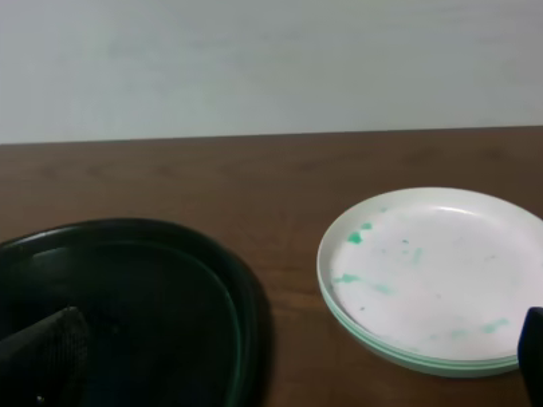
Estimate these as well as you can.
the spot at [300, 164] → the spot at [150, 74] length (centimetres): 26.6
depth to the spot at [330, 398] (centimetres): 26.8
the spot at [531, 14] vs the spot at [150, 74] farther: spot at [150, 74]
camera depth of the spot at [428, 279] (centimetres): 32.3
